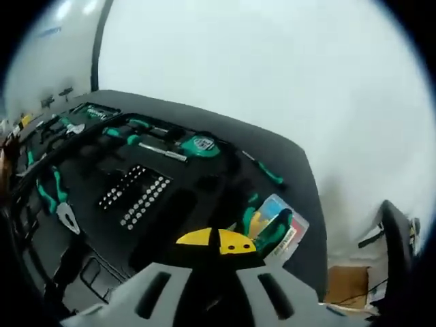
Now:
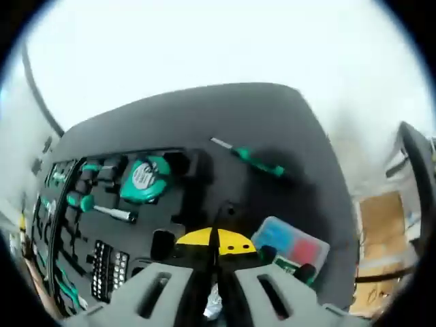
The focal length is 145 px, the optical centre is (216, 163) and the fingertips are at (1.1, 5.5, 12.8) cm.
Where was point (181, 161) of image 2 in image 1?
[229, 148]
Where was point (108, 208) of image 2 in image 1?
[162, 149]
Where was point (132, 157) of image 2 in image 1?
[189, 132]
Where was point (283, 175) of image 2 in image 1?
[282, 183]
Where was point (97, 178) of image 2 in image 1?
[149, 131]
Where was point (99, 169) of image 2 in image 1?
[151, 127]
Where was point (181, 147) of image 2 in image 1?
[228, 142]
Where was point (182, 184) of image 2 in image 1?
[229, 158]
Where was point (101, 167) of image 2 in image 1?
[153, 126]
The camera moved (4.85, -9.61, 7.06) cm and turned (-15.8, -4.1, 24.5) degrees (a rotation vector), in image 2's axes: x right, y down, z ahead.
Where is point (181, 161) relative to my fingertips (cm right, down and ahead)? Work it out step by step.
Same point in image 1: (229, 148)
Lens distortion: small
Corrected for the turn = (229, 148) rotated by (15.8, 4.1, -24.5) degrees = (224, 99)
Parallax in y = 99 − 161 = -62 px
Pixels from centre = 99 − 163 = -64 px
Depth = (focal length × move down − pixels from centre × move ahead) ÷ parallax = (145 × (-9.61) − (-64) × 7.06) ÷ (-62) = (-1393.45 − (-451.84)) ÷ (-62) = -941.61 ÷ (-62) = 15.2 cm
Right of the camera = (x − centre x) × depth ÷ focal length = (181 − 216) × 15.2 ÷ 145 = -3.7 cm
Down from the camera = (y − centre y) × depth ÷ focal length = (161 − 163) × 15.2 ÷ 145 = -0.2 cm
Offset = (right, down, depth) − fingertips = (-3.7, -0.2, 15.2) − (1.1, 5.5, 12.8) = (-4.8, -5.7, 2.4) cm
Between the fingers? no
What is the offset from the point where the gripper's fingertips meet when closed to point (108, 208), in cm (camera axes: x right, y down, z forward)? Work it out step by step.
Same point in image 1: (162, 149)
Lens distortion: too large to triangulate
Depth ≈ 13.4 cm
Right of the camera ≈ -13.1 cm
Down from the camera ≈ 5.4 cm
Offset = (right, down, depth) − fingertips = (-13.1, 5.4, 13.4) − (1.1, 5.5, 12.8) = (-14.2, -0.1, 0.6) cm
Between the fingers? no
